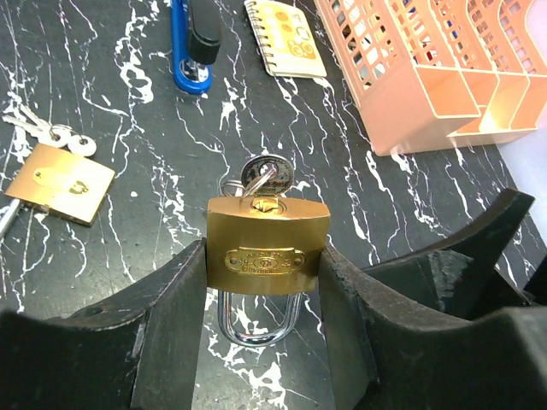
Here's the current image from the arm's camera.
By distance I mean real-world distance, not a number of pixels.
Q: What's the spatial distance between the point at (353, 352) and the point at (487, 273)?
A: Estimated: 17.4 centimetres.
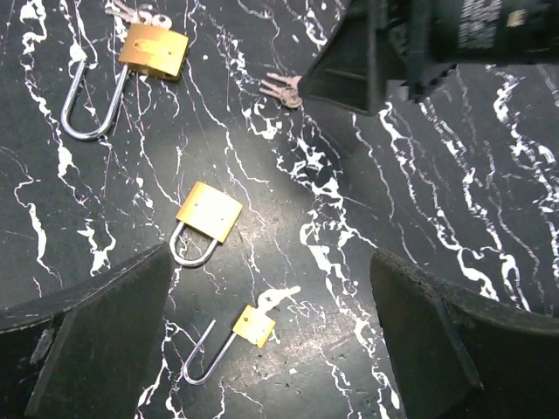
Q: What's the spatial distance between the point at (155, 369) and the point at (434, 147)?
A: Estimated: 35.5 centimetres.
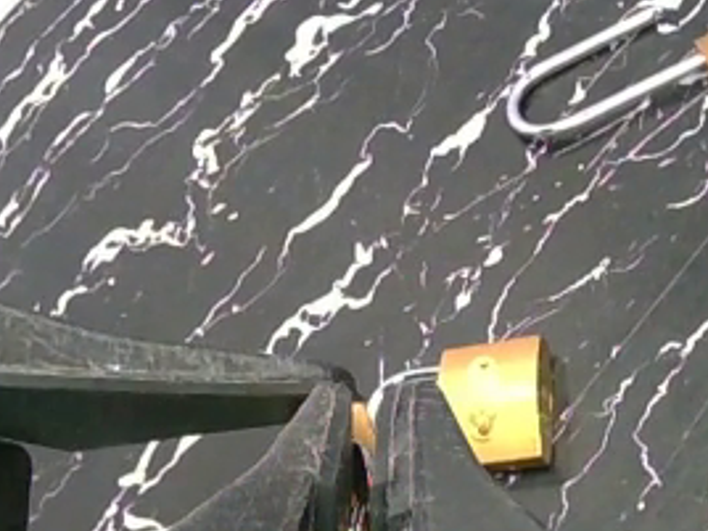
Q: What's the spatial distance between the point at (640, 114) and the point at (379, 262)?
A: Estimated: 12.5 centimetres.
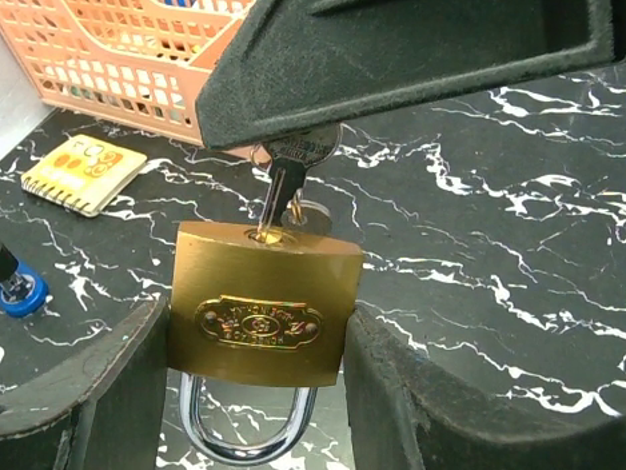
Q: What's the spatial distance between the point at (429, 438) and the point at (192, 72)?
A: Estimated: 40.5 centimetres.
